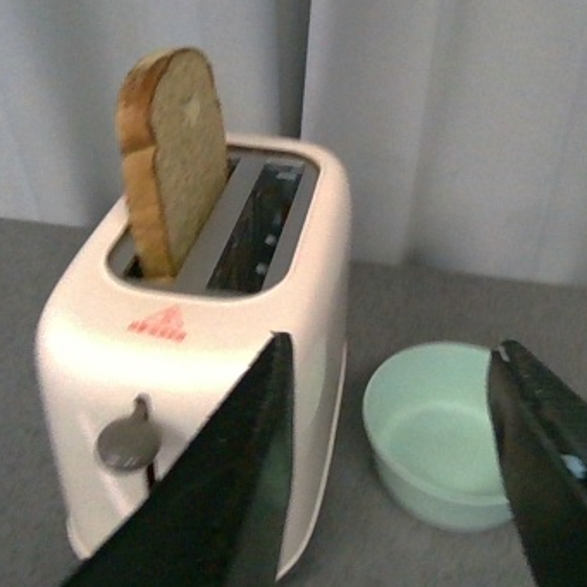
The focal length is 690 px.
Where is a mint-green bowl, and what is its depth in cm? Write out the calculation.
Location: (424, 405)
Edge pixels: (421, 345), (445, 526)
Span in pixels = √((445 − 421)² + (526 − 345)²) = 183 px
True span ≈ 11.6 cm
Distance from the camera = focal length × true span ÷ span in pixels = 690 × 11.6 ÷ 183 = 43.7 cm
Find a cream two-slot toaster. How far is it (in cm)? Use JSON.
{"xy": [133, 348], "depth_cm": 27.7}
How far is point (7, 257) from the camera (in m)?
0.603
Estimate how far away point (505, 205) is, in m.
0.583
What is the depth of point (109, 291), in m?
0.303
